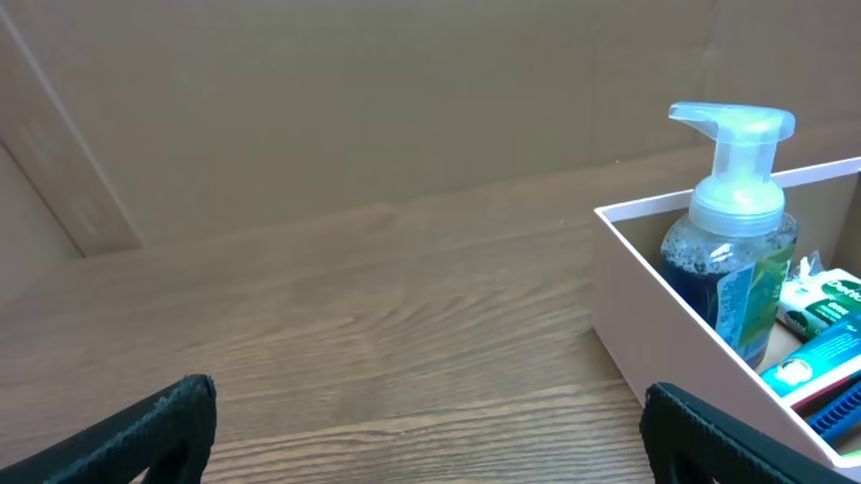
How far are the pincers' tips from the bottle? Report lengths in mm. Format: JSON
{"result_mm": 207}

